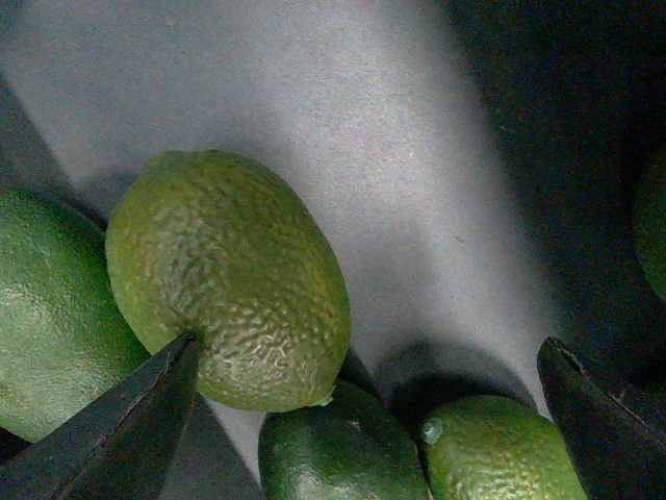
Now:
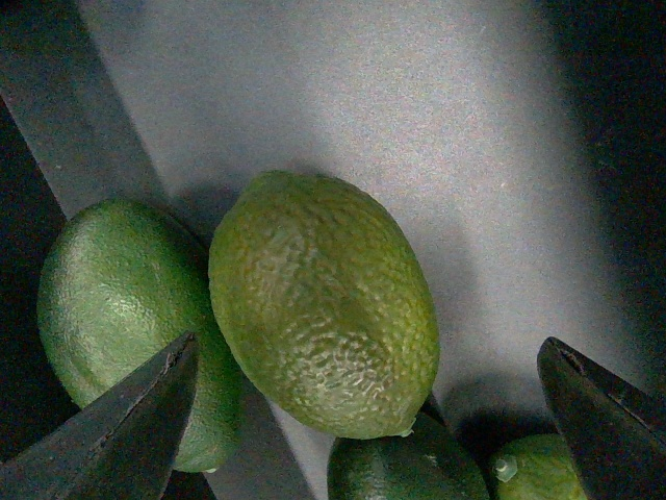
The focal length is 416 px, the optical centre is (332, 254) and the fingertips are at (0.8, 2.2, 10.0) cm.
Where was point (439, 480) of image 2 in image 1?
[363, 445]
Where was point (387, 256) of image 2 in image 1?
[277, 222]
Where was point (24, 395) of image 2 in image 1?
out of view
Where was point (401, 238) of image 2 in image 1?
[295, 205]
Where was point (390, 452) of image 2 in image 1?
[314, 422]
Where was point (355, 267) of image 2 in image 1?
[242, 235]
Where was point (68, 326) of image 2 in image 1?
out of view
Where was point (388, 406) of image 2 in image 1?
[293, 372]
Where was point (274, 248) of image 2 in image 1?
[158, 222]
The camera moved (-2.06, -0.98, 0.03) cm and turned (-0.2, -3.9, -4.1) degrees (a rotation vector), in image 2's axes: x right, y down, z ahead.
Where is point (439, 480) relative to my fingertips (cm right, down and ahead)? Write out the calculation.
Same point in image 1: (363, 445)
Lens distortion: small
Without the rotation = (363, 445) rotated by (0.2, 3.9, 4.1) degrees = (378, 447)
Parallax in x = 378 - 439 = -61 px
Pixels from centre = 378 - 332 = 46 px
Depth = (focal length · move right - pixels from centre · move ahead) / parallax = (416 · (-2.06) - 46 · 0.03) / (-61) = (-856.96 - 1.38) / (-61) = -858.34 / (-61) = 14.1 cm
Right of the camera = (x - centre x) · depth / focal length = (439 - 332) · 14.1 / 416 = 3.6 cm
Down from the camera = (y - centre y) · depth / focal length = (480 - 254) · 14.1 / 416 = 7.7 cm
From the fingertips = (right, down, depth) - fingertips = (3.6, 7.7, 14.1) - (0.8, 2.2, 10.0) = (2.8, 5.5, 4.1) cm
Would closing now pinch that exact spot? no
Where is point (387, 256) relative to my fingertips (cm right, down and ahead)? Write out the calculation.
Same point in image 1: (277, 222)
Lens distortion: small
Without the rotation = (277, 222) rotated by (0.2, 3.9, 4.1) degrees = (308, 218)
Parallax in x = 308 - 387 = -79 px
Pixels from centre = 308 - 332 = -24 px
Depth = (focal length · move right - pixels from centre · move ahead) / parallax = (416 · (-2.06) - (-24) · 0.03) / (-79) = (-856.96 - (-0.72)) / (-79) = -856.24 / (-79) = 10.8 cm
Right of the camera = (x - centre x) · depth / focal length = (387 - 332) · 10.8 / 416 = 1.4 cm
Down from the camera = (y - centre y) · depth / focal length = (256 - 254) · 10.8 / 416 = 0.1 cm
From the fingertips = (right, down, depth) - fingertips = (1.4, 0.1, 10.8) - (0.8, 2.2, 10.0) = (0.6, -2.1, 0.8) cm
Would closing now pinch that exact spot? no
